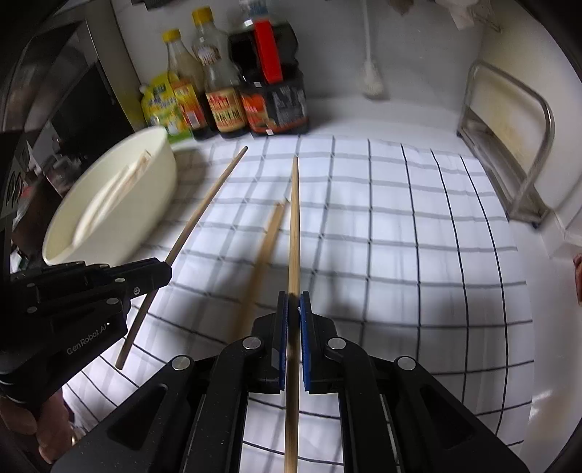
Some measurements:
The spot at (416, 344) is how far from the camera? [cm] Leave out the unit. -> 14.3
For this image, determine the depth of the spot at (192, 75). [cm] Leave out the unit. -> 26.7
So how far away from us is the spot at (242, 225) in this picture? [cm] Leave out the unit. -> 23.4
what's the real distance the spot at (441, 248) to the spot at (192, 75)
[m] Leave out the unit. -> 0.439
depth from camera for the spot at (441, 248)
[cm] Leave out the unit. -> 18.1
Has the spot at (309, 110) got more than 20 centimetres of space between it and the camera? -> Yes
